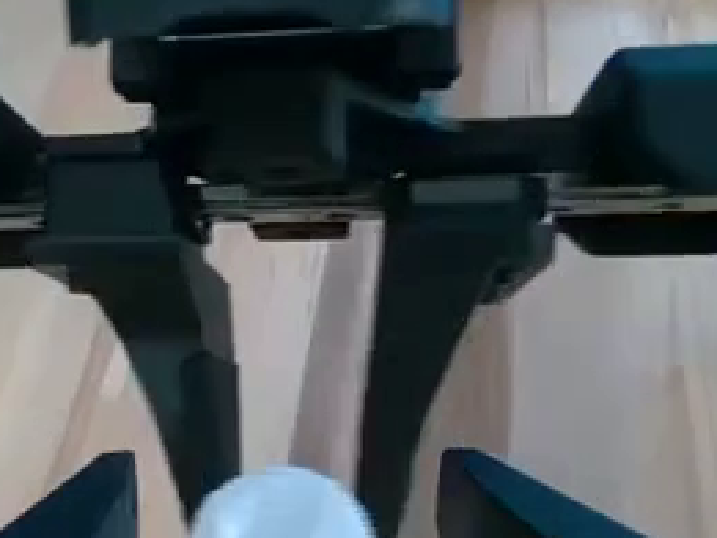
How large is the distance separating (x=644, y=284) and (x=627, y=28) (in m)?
0.175

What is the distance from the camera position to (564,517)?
0.288 ft

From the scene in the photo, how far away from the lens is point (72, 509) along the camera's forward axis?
0.082 m

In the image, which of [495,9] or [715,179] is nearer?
[715,179]

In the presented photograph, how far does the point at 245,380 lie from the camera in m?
0.385

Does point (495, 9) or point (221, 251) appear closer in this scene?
point (221, 251)

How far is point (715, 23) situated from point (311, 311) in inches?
11.42

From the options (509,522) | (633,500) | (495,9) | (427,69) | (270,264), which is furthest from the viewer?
(495,9)

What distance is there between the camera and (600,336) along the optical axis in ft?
1.331

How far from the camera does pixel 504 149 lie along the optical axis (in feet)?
0.541

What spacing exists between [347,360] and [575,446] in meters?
0.099

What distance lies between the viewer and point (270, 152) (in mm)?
146

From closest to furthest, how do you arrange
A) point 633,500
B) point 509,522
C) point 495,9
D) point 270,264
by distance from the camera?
point 509,522
point 633,500
point 270,264
point 495,9

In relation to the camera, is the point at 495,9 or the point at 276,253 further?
the point at 495,9

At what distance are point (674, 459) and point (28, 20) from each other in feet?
1.400

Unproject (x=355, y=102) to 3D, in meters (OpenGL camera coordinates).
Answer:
(-0.001, 0.027, -0.150)

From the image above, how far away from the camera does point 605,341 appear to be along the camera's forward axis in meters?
0.404

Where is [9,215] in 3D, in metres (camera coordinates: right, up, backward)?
(-0.064, 0.010, -0.157)

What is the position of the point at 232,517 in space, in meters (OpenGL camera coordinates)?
(-0.016, -0.032, -0.112)

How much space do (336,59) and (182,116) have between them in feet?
0.089

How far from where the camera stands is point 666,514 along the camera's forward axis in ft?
1.173

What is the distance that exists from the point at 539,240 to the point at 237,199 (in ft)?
0.179

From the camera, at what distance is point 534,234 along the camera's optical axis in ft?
0.528
